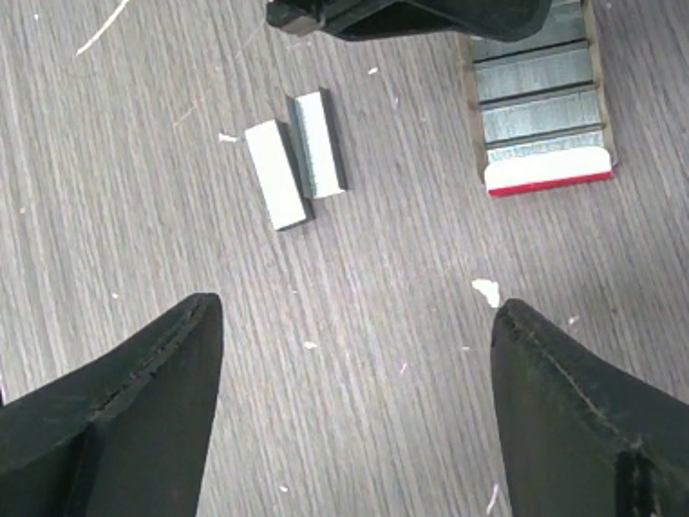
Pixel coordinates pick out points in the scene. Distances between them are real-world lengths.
* **spatial distance the spot at x=165, y=329 to the spot at x=176, y=378:** 1 cm
* **the spot at x=613, y=145 observed depth:** 23 cm
* **real distance the spot at x=277, y=398 to the spot at x=391, y=91:** 11 cm
* **the spot at x=391, y=91 distance to camera:** 26 cm
* **the spot at x=613, y=145 ↔ the spot at x=572, y=391 distance:** 15 cm
